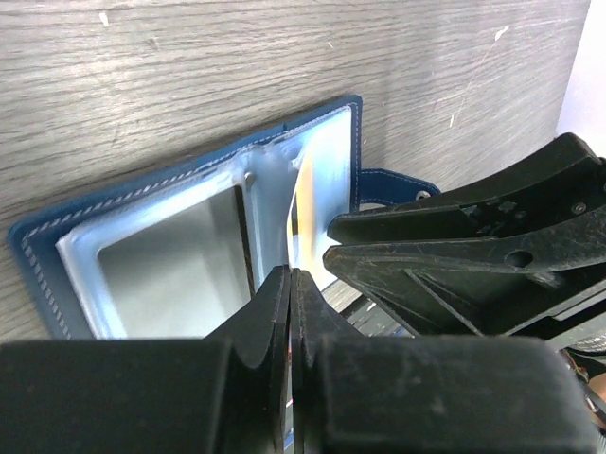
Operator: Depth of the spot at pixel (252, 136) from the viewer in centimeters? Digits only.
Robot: 16.0
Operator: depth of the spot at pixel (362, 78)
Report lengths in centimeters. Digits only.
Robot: 20.6
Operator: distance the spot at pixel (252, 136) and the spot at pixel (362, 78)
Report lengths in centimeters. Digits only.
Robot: 7.8
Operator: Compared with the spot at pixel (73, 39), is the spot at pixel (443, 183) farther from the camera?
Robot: Yes
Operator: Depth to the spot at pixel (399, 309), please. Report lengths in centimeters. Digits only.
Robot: 19.4
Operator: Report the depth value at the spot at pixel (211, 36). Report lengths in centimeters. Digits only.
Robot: 13.7
